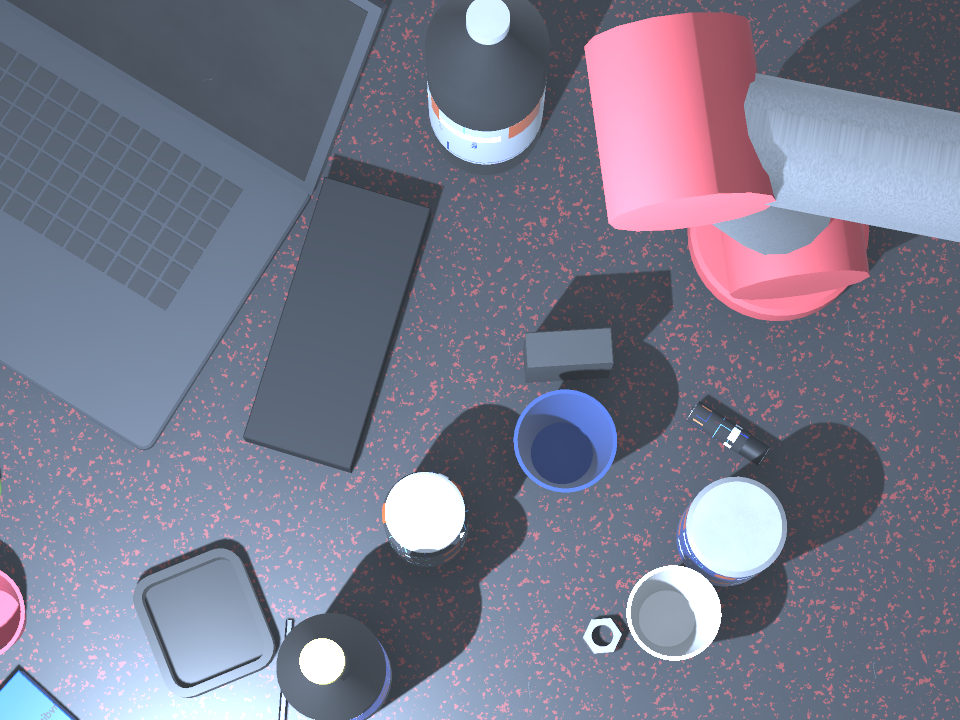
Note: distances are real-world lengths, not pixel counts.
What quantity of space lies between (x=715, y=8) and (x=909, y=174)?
0.54 meters

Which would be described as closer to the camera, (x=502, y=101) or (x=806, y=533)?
(x=502, y=101)

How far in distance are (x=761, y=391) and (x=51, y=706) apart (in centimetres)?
59.3

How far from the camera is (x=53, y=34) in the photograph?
226.1 centimetres

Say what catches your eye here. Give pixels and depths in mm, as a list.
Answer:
- cup [565,440]: 2228 mm
- box [568,355]: 2153 mm

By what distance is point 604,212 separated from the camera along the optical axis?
2.26 m

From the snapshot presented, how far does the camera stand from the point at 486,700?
2204mm

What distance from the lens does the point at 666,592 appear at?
7.257 feet

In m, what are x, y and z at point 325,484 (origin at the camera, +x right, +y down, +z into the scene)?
(-0.119, 0.096, 2.227)

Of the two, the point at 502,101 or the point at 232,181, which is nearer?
the point at 502,101

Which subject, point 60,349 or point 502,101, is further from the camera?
point 60,349

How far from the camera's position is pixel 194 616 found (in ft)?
7.25

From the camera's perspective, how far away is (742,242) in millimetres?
2075

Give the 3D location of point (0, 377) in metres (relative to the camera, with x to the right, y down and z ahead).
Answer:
(-0.371, 0.014, 2.238)

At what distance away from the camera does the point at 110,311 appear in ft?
7.33

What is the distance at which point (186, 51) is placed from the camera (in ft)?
7.22

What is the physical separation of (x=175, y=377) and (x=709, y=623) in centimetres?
45.0

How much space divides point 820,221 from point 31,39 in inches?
25.22
